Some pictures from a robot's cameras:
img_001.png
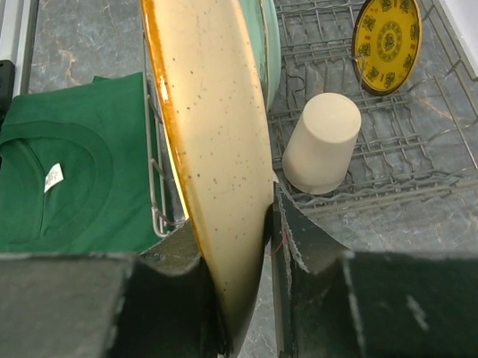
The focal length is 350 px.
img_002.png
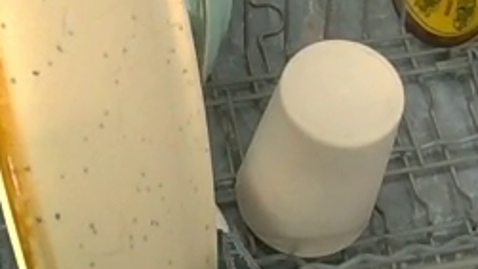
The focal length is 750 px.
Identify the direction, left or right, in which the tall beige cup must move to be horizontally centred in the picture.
left
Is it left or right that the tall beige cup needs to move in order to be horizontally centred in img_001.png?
left
